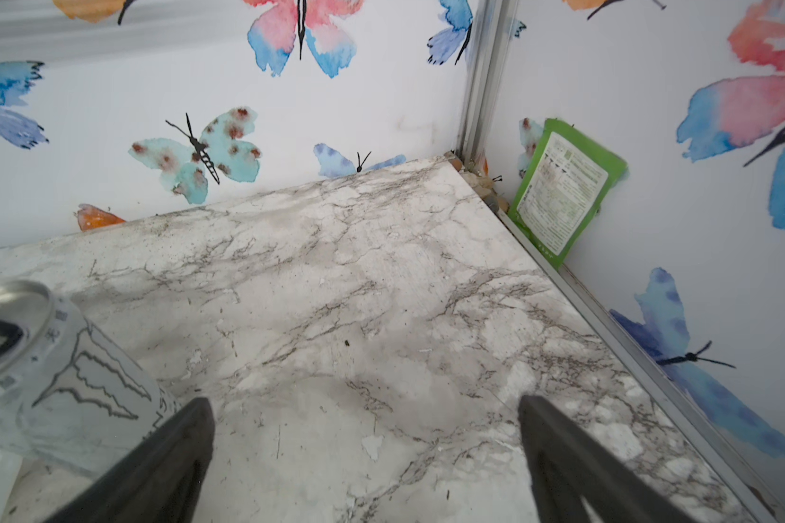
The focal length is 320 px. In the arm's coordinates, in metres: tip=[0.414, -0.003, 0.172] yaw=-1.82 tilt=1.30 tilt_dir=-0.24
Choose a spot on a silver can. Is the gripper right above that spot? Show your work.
Silver can: at (13, 372)
Going straight down, the gripper lands at: (370, 520)
Offset right in the image ≈ -0.139 m
Offset up in the image ≈ 0.022 m
Image right, in the arm's axes = (cos(yaw), sin(yaw)) = (cos(-1.82), sin(-1.82)) = (-0.247, -0.969)
Image up, in the arm's axes = (-sin(yaw), cos(yaw)) = (0.969, -0.247)
Move = offset right × image right + offset up × image up = -0.139 × (-0.247, -0.969) + 0.022 × (0.969, -0.247) = (0.056, 0.129) m
New position = tip + move = (0.414, -0.003) + (0.056, 0.129) = (0.470, 0.126) m
Length of the move = √(0.056² + 0.129²) = 0.141 m
Lined up (within 0.02 m)? 0.141 ≥ 0.02, so no
